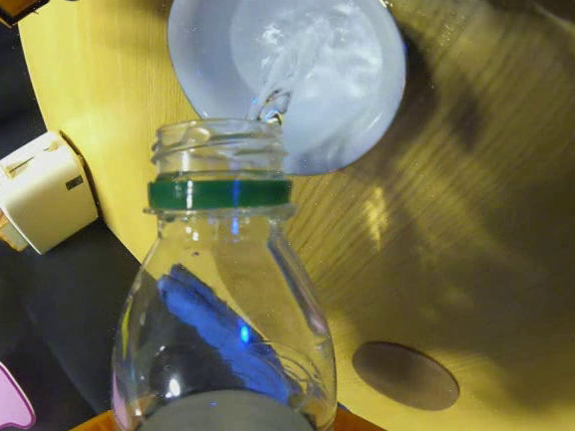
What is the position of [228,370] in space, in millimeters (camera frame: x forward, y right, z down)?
(60, -11, 38)

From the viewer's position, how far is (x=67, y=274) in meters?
0.41

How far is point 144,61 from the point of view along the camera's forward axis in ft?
0.66

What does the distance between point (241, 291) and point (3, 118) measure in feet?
2.30

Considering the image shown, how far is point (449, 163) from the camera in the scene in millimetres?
115

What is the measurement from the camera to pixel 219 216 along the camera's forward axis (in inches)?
2.77

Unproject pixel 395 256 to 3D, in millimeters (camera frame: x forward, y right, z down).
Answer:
(156, 56, 22)

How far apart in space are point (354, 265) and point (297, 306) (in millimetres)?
111

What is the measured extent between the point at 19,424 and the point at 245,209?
470mm

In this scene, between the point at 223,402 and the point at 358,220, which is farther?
the point at 358,220

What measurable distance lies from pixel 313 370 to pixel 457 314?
11.6cm

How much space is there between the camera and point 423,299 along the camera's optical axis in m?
0.16

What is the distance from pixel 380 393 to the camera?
232mm

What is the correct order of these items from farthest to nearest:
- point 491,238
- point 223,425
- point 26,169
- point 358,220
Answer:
1. point 26,169
2. point 358,220
3. point 491,238
4. point 223,425

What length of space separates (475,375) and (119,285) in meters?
0.48

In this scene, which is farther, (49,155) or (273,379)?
(49,155)

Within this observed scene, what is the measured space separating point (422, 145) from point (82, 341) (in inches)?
18.47

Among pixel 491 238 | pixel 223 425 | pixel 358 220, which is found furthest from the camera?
pixel 358 220

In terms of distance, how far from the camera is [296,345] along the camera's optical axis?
0.222 feet

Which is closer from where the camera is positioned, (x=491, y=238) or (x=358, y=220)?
(x=491, y=238)

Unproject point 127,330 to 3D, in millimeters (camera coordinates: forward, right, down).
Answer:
(65, -38, 32)

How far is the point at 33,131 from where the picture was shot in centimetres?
47.9

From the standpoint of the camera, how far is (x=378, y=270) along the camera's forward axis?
0.17 metres
